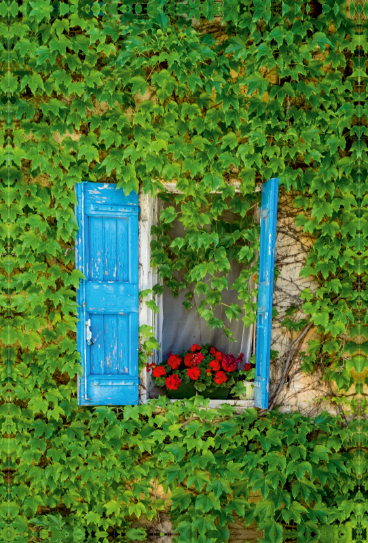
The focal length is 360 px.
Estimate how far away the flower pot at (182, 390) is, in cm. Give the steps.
Edges: (166, 391), (195, 389)
True size ≈ 25.2 cm
Size in pixels = √((195 − 166)² + (391 − 389)²) = 29 px
Distance from the camera = focal length × true size ÷ size in pixels = 360 × 25.2 ÷ 29 = 312.8 cm
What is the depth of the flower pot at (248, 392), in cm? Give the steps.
Edges: (246, 380), (246, 399)
True size ≈ 17.1 cm
Size in pixels = 399 − 380 = 19 px
Distance from the camera = focal length × true size ÷ size in pixels = 360 × 17.1 ÷ 19 = 324.0 cm
